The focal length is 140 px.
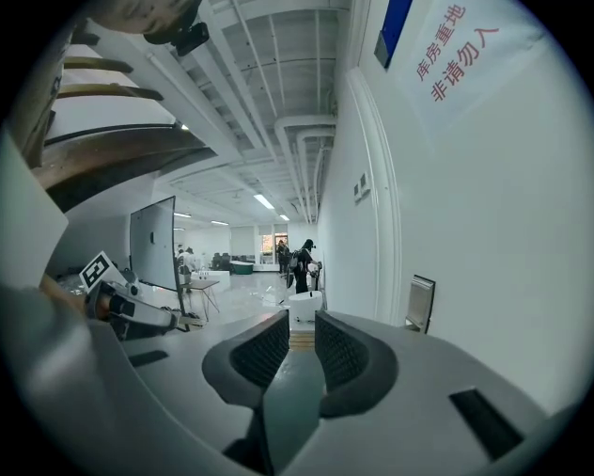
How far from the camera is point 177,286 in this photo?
3.474 ft

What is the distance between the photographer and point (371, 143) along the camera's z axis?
16.20 inches

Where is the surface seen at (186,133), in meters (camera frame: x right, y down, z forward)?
(-1.082, -1.023, 1.007)

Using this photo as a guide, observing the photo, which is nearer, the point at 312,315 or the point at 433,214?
the point at 433,214

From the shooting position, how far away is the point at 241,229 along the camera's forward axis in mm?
4644

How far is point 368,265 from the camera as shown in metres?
0.57

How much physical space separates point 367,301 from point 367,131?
0.69m

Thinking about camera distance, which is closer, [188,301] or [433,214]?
[433,214]

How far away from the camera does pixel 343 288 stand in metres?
1.12

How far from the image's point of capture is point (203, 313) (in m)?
2.58

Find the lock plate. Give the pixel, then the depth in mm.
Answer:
[420,301], 238 mm

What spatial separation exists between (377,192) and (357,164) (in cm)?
29.9

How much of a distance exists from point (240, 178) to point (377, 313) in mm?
2820

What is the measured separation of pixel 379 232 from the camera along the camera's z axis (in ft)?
1.39

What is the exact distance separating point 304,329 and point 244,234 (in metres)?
3.51

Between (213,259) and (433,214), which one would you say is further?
(213,259)

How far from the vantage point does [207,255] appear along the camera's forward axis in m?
4.50

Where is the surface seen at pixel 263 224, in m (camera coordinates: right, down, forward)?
(-1.112, -0.455, 4.669)
